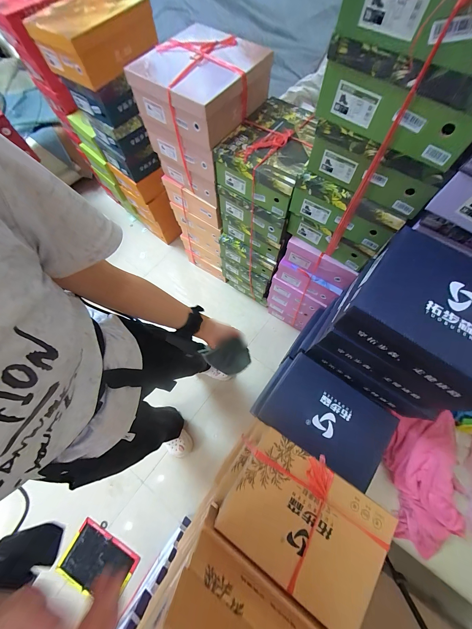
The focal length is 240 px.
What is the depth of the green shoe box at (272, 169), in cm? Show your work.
Opposite edges: (282, 101), (243, 199)
Real size: about 34.3 cm
Apparent size = sqrt((282 - 243)^2 + (199 - 101)^2) = 105 px
Depth = focal length * real size / apparent size = 240 * 34.3 / 105 = 78.4 cm
